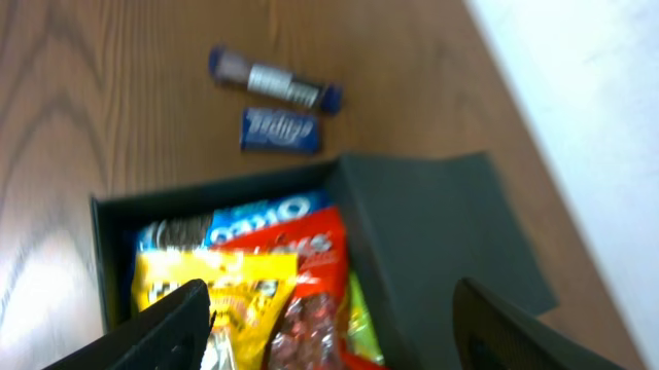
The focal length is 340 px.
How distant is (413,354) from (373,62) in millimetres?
347

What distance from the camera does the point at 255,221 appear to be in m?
0.275

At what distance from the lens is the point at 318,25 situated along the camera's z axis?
43.6 cm

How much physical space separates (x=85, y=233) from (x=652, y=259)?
23.77 inches

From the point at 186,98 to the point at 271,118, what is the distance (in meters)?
0.092

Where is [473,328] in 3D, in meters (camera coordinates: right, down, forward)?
(0.035, 0.035, 0.080)

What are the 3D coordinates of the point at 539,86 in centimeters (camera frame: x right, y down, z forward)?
(31.3, -14.2, 48.7)

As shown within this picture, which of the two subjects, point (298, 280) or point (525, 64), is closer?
point (298, 280)

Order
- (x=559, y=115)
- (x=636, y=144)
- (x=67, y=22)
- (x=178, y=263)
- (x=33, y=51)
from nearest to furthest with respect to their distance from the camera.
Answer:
(x=178, y=263) → (x=33, y=51) → (x=67, y=22) → (x=636, y=144) → (x=559, y=115)

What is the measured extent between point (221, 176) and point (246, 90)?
10.6 centimetres

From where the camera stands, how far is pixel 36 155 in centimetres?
28.6

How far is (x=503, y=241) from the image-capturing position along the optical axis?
1.284 feet

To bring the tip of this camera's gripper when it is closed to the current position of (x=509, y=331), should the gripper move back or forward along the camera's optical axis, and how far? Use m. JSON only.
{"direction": "back", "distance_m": 0.029}

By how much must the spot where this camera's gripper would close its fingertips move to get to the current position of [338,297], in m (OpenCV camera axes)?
(0.009, 0.052, 0.159)

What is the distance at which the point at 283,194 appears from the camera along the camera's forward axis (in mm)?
312

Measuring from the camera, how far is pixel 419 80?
45.2 centimetres

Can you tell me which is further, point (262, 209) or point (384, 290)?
point (262, 209)

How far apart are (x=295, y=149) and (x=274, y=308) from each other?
16.2 cm

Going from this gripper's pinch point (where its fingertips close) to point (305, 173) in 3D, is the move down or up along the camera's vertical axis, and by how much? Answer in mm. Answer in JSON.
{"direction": "up", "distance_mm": 43}

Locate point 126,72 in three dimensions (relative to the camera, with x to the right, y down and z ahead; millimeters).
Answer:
(-204, -113, 337)

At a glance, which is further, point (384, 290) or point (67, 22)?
point (67, 22)

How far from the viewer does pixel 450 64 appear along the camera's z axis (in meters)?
0.484

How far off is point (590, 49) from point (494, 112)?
13.3cm

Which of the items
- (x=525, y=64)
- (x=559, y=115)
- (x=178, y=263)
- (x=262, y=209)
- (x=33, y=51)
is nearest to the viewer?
(x=178, y=263)

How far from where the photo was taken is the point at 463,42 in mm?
511

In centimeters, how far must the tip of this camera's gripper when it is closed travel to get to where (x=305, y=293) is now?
16.1

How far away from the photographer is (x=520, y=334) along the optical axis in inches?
2.48
